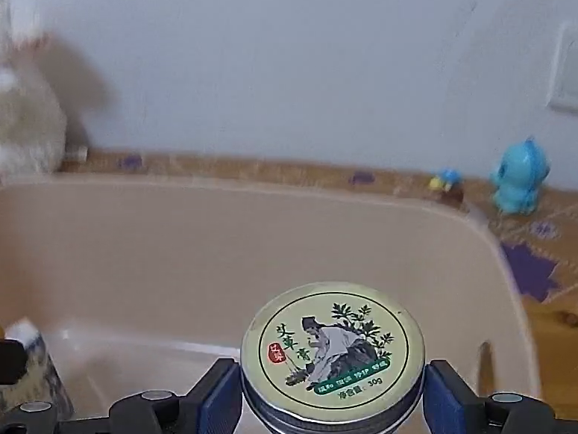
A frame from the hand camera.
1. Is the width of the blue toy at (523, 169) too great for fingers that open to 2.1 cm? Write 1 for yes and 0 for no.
1
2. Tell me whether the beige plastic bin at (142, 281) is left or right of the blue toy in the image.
Left
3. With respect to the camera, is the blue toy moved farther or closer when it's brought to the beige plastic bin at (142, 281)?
Closer
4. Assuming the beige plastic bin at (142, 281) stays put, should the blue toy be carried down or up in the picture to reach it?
Down
